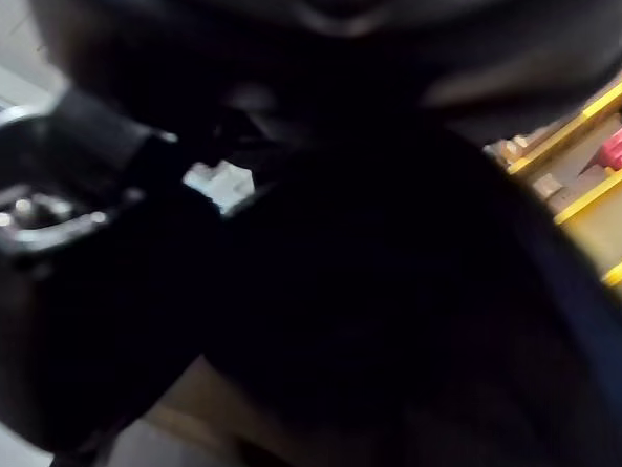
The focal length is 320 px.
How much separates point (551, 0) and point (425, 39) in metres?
0.01

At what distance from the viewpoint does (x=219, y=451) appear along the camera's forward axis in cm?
5.2

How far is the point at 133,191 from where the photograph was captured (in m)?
0.04

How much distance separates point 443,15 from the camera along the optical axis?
0.04 meters

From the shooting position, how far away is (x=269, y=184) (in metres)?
0.06

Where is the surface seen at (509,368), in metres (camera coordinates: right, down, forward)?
(0.034, 0.023, 0.053)

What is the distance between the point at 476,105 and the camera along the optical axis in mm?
47

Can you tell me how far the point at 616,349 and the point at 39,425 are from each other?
0.285 ft

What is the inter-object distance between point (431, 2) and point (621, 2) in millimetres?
24

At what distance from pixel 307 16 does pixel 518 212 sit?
0.162ft

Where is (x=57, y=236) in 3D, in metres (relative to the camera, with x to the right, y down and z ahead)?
(-0.030, 0.000, 0.039)

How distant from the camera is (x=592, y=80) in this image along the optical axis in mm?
47

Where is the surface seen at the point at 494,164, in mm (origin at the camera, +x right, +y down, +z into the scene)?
(35, -13, 60)

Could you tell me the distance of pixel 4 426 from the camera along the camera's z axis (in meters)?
0.04

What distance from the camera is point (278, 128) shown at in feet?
0.15

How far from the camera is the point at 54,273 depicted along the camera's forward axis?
3.8 cm

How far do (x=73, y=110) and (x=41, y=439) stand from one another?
0.04m

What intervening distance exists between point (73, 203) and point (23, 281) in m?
0.01
